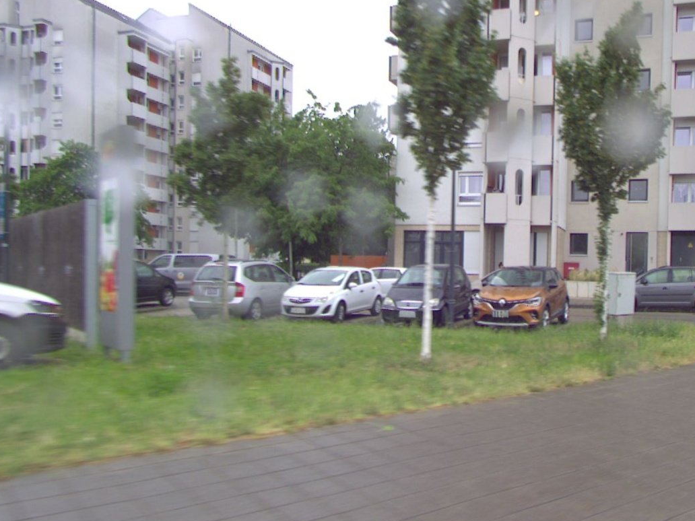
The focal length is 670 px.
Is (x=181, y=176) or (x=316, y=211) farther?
(x=316, y=211)

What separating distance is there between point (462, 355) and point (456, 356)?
26 centimetres

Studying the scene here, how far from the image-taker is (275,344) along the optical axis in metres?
11.9

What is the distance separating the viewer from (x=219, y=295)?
1642 centimetres

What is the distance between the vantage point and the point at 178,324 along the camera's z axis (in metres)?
16.7

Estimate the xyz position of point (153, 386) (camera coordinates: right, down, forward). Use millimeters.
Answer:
(-1914, 1222, 6957)

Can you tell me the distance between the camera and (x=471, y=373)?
25.8 ft

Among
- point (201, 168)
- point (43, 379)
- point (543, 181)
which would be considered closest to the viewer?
point (43, 379)

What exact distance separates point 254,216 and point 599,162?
1006 inches

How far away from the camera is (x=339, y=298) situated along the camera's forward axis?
59.2 ft

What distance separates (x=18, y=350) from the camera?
8.46 m

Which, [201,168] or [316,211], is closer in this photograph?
[201,168]

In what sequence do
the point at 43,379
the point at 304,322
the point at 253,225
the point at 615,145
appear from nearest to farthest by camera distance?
the point at 43,379 < the point at 615,145 < the point at 304,322 < the point at 253,225

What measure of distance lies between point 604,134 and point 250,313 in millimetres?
11163

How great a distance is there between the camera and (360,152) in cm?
3525

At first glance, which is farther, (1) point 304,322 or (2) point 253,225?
(2) point 253,225

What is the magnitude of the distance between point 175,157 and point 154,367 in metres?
8.84

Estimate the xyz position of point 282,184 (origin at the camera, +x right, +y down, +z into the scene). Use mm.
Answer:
(-3001, -3441, 32327)

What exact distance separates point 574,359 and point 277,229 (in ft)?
79.8

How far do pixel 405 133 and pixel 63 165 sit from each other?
2403 inches

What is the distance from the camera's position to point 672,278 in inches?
883

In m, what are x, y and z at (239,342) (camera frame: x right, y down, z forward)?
(-1.89, 1.41, 12.20)

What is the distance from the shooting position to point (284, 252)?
35.4 meters
